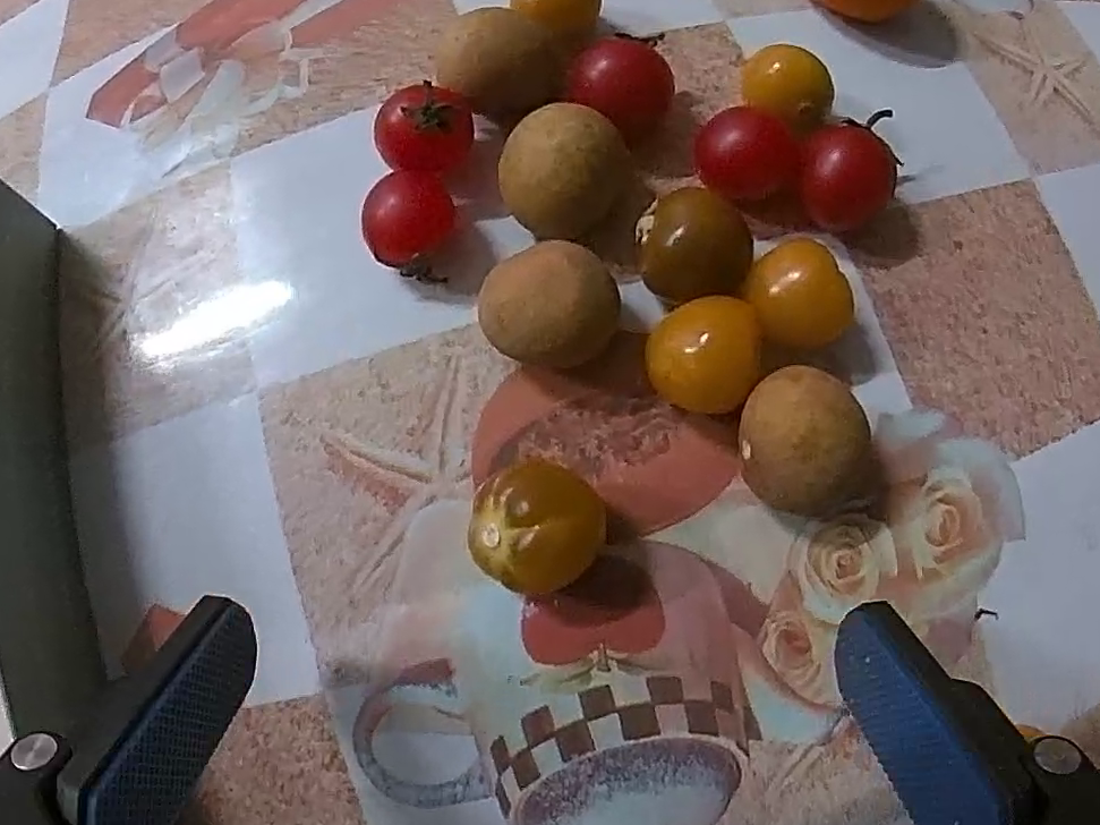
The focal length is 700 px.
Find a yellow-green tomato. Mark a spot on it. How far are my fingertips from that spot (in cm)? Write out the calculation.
Where the fingertips would meet: at (540, 584), depth ≈ 13.1 cm
Yellow-green tomato: at (535, 526), depth ≈ 11.0 cm
Forward = object depth - fingertip depth = 11.0 - 13.1 = -2.1 cm
Right of the fingertips ≈ -0.1 cm
Down from the fingertips ≈ -1.5 cm
Distance = √(forward² + right² + down²) = √((-2.1)² + (-0.1)² + (-1.5)²) = 2.6 cm
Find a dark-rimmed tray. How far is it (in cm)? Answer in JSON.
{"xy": [13, 354], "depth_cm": 12.3}
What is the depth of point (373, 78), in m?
0.157
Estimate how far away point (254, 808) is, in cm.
11.8
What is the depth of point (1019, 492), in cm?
12.4
